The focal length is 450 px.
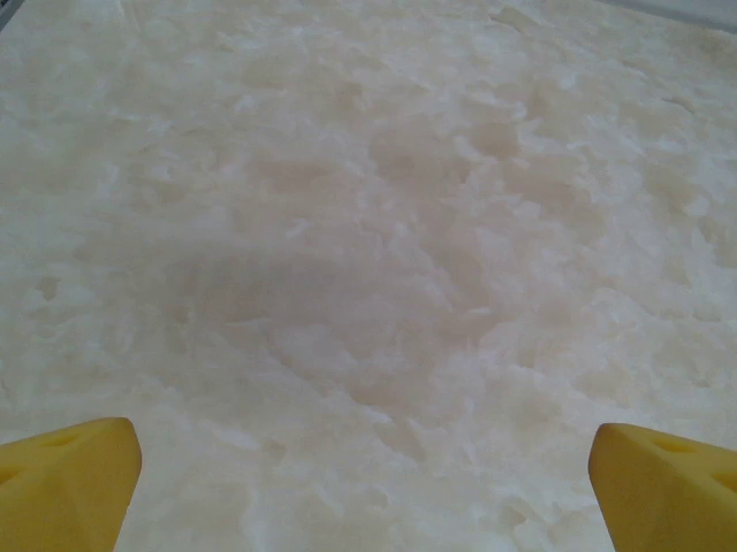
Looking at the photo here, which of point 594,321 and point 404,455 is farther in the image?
point 594,321

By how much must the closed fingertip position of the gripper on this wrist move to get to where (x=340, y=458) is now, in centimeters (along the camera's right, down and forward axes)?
(-1.1, 5.3, 12.8)

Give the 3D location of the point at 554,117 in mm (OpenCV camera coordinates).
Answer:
(148, -124, 343)

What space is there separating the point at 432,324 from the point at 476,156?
13.2 cm

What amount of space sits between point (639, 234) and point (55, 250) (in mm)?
364

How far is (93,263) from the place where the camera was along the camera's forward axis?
0.246 m

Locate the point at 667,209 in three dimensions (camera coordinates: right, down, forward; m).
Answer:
(0.219, -0.050, 0.320)

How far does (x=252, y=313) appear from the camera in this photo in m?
0.247

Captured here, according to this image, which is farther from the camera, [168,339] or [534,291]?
[534,291]

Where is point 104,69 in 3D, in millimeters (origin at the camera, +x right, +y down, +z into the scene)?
(-175, -143, 305)

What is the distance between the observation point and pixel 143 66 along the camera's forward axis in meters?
0.311

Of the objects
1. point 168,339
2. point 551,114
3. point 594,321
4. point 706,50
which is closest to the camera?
point 168,339

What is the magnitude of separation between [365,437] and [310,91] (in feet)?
0.776

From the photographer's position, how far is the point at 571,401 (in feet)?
0.820

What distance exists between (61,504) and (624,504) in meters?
0.099

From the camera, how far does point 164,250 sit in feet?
0.839

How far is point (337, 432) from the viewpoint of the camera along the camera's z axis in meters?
0.226

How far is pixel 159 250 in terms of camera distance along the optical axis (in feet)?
0.838

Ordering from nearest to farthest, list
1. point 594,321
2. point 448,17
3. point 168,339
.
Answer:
point 168,339 → point 594,321 → point 448,17

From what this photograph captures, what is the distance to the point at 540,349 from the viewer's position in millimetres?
261

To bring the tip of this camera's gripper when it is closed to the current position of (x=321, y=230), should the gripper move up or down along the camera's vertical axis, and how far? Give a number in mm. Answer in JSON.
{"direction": "up", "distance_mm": 64}

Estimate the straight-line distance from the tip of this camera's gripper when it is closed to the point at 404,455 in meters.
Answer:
0.144

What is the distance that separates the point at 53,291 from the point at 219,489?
13.6 cm

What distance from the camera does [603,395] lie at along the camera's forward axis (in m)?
0.254

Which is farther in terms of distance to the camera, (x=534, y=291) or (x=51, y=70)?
(x=51, y=70)

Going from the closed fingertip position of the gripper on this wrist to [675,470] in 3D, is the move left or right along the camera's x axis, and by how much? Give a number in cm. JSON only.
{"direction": "right", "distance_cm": 4.9}

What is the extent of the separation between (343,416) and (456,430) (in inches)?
2.33
